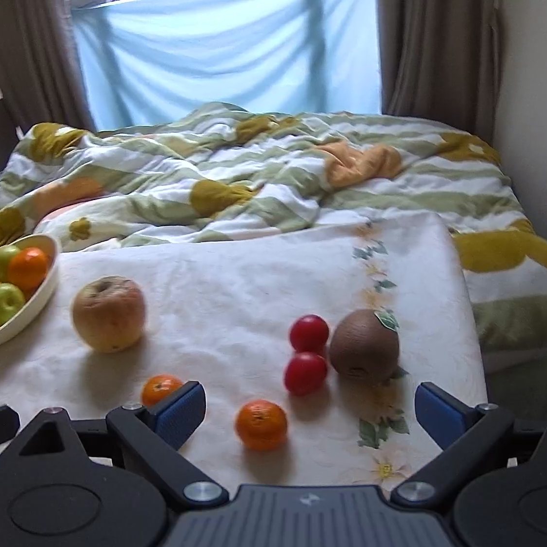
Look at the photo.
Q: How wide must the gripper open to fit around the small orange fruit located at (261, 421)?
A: 3.4 cm.
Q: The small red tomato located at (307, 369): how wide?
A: 2.8 cm.
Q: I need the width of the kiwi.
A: 4.9 cm.
